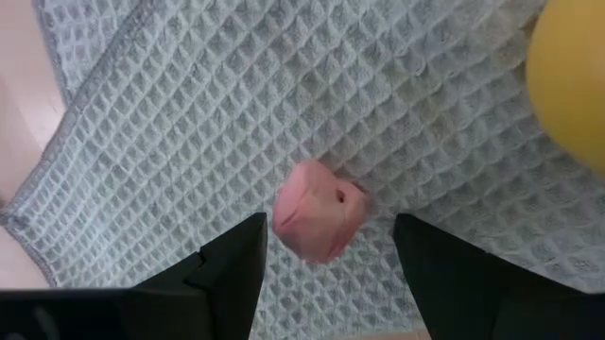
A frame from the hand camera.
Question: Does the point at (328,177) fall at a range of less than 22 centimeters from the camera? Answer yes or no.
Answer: yes

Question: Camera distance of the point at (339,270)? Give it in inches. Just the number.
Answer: 4.7

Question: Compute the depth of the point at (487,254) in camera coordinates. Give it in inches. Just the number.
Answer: 2.9

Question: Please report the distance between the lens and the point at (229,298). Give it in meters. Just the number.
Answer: 0.068

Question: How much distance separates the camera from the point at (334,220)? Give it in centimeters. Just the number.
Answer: 9.8

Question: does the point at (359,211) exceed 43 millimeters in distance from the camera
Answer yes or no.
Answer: yes

